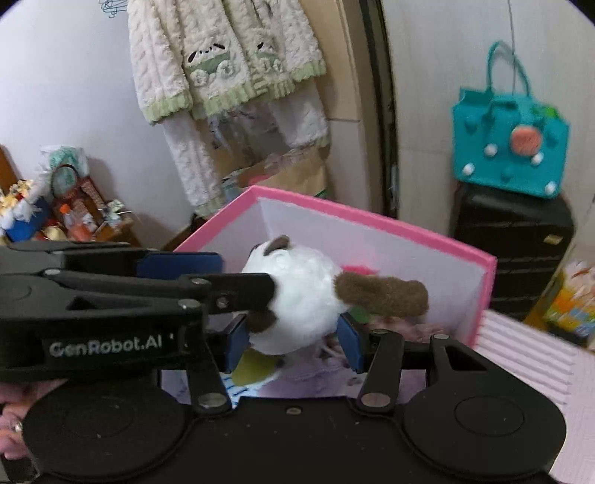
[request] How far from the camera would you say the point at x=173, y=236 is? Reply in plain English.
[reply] I'd say 139.1 centimetres.
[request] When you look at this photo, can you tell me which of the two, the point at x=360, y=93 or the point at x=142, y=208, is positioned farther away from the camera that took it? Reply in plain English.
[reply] The point at x=142, y=208, I'd say.
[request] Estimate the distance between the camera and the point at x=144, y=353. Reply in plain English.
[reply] 6.2 centimetres from the camera.
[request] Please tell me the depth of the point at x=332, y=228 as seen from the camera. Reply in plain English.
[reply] Around 21.8 centimetres.
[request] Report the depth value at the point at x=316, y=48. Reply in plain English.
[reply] Roughly 66.7 centimetres from the viewpoint.
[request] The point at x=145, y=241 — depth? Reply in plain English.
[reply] Around 126.3 centimetres.
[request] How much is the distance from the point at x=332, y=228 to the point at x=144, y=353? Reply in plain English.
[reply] Around 17.8 centimetres, point to point.
